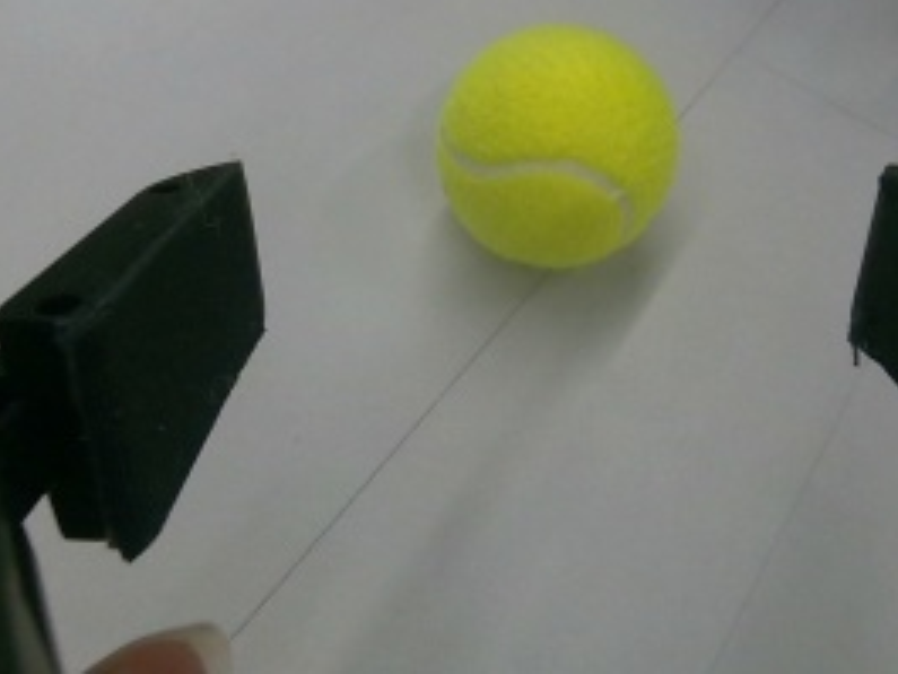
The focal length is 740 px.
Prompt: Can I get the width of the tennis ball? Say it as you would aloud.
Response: six centimetres

